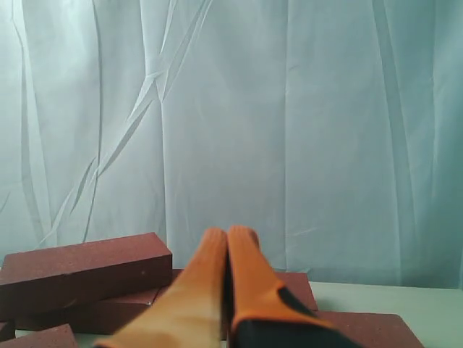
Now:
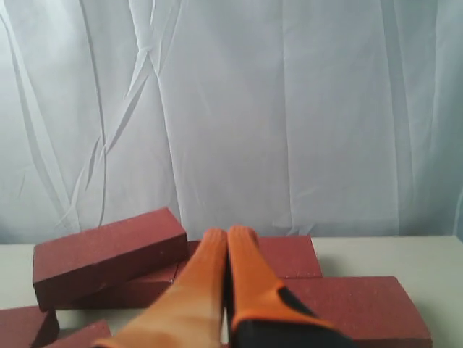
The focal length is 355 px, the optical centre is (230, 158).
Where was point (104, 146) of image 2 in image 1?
[97, 168]
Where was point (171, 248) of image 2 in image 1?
[153, 269]
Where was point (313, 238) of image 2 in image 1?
[309, 281]
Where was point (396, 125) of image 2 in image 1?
[395, 166]
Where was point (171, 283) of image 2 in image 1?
[149, 306]
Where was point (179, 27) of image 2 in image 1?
[187, 56]
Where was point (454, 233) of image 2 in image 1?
[460, 287]
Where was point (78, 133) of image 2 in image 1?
[74, 152]
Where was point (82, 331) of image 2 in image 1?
[40, 332]
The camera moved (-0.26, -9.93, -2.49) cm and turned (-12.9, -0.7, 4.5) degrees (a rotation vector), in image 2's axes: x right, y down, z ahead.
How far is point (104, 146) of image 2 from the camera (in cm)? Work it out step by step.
Same point in image 1: (97, 168)
Lens distortion: small
Corrected for the turn = (97, 168) rotated by (12.9, 0.7, -4.5) degrees = (98, 98)
Parallax in y = 98 − 146 = -48 px
Pixels from centre = 98 − 158 = -60 px
Depth = (focal length × move down − pixels from centre × move ahead) ÷ parallax = (355 × (-9.93) − (-60) × (-2.49)) ÷ (-48) = (-3525.15 − 149.4) ÷ (-48) = -3674.55 ÷ (-48) = 76.6 cm
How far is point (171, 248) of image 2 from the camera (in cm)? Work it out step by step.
Same point in image 1: (153, 269)
Lens distortion: small
Corrected for the turn = (153, 269) rotated by (12.9, 0.7, -4.5) degrees = (166, 191)
Parallax in y = 191 − 248 = -57 px
Pixels from centre = 191 − 158 = 33 px
Depth = (focal length × move down − pixels from centre × move ahead) ÷ parallax = (355 × (-9.93) − 33 × (-2.49)) ÷ (-57) = (-3525.15 − (-82.17)) ÷ (-57) = -3442.98 ÷ (-57) = 60.4 cm
